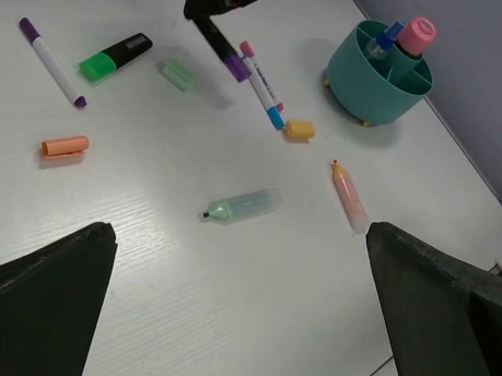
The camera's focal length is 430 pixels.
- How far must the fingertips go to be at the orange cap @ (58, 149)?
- 12.2 in.
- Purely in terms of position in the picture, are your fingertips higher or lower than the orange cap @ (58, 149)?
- Lower.
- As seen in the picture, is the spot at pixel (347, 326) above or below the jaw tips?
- Below.
